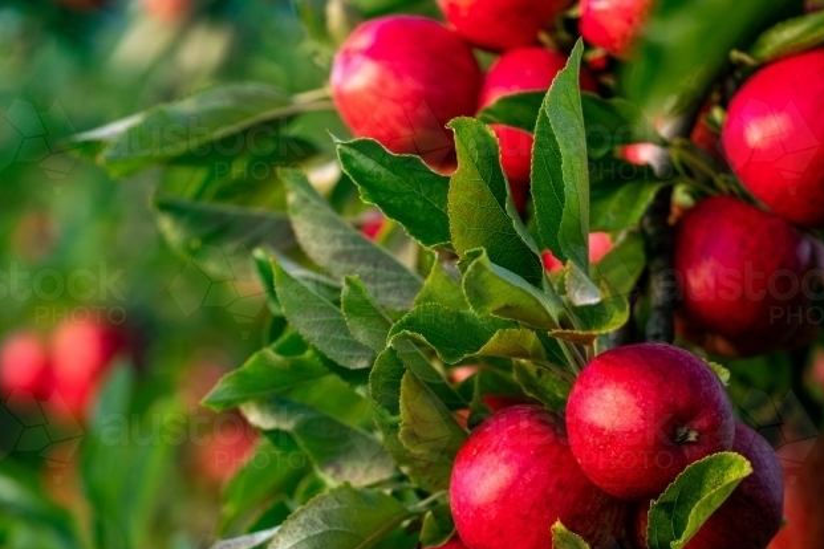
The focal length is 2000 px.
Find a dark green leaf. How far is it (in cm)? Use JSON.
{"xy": [320, 545], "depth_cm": 78.1}
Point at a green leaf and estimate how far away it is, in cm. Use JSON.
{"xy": [561, 170], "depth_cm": 73.7}
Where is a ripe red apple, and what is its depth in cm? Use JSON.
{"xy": [818, 135], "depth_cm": 79.9}
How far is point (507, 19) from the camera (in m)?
0.85
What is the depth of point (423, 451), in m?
0.79
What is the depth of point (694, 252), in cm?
81.6
